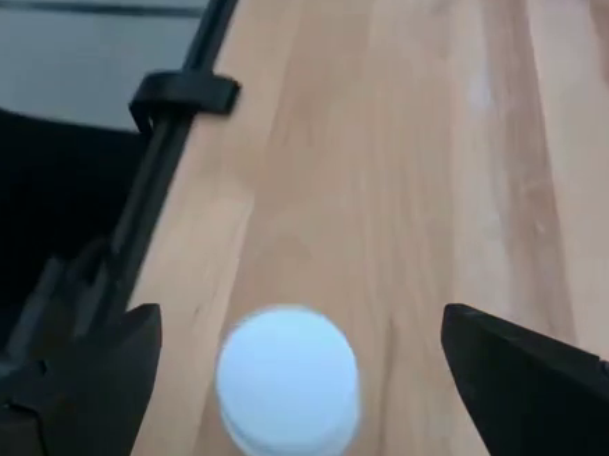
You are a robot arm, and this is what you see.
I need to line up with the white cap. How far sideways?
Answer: Something like 0.2 centimetres to the left.
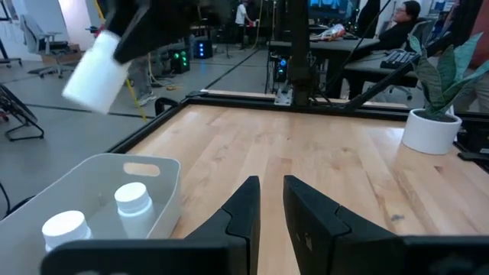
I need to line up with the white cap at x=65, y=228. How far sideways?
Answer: Something like 19.2 centimetres to the left.
